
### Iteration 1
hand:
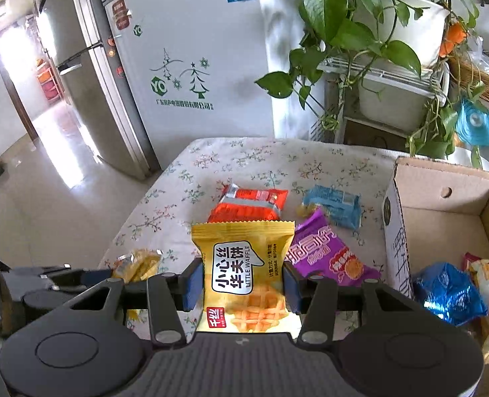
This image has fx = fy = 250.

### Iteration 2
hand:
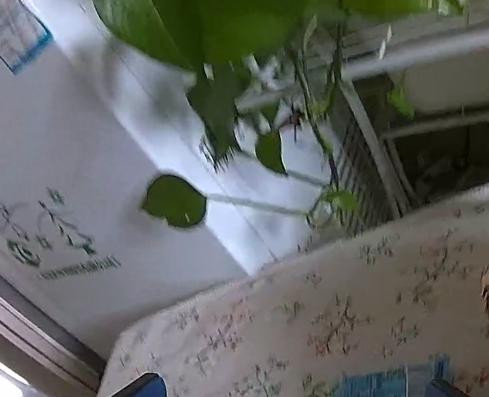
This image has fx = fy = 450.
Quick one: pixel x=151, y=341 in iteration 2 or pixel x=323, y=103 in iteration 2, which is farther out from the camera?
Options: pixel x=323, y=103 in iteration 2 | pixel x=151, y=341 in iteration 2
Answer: pixel x=151, y=341 in iteration 2
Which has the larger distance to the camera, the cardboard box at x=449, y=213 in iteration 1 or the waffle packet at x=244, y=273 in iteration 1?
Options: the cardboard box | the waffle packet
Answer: the cardboard box
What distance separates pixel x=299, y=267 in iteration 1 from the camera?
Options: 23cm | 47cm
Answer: 23cm
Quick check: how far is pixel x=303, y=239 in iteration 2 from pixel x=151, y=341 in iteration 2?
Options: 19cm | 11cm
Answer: 19cm
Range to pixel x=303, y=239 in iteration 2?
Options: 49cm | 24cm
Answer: 49cm
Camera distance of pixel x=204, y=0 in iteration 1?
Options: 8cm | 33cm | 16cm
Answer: 33cm
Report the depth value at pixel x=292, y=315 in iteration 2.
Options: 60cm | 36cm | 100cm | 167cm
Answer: 36cm
